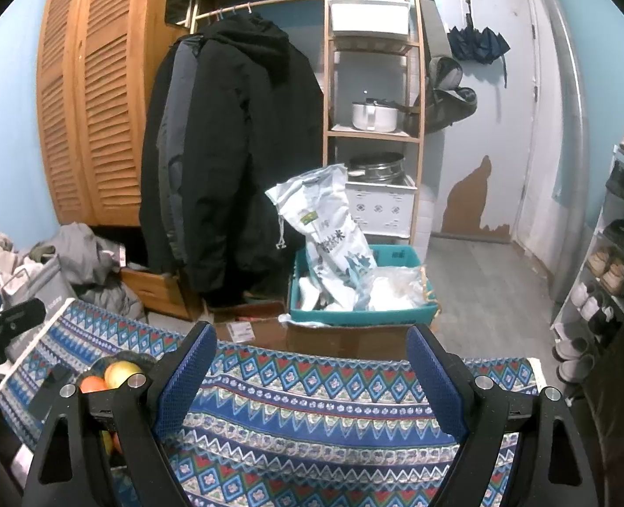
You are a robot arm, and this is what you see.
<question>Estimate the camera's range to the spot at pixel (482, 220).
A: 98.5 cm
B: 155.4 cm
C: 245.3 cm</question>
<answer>B</answer>
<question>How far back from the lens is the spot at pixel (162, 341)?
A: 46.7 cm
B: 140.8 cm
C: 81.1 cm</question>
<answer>A</answer>
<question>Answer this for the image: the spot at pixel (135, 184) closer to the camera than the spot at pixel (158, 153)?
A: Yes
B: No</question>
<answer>B</answer>
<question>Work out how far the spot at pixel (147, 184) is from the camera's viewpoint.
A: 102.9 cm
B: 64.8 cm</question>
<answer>B</answer>
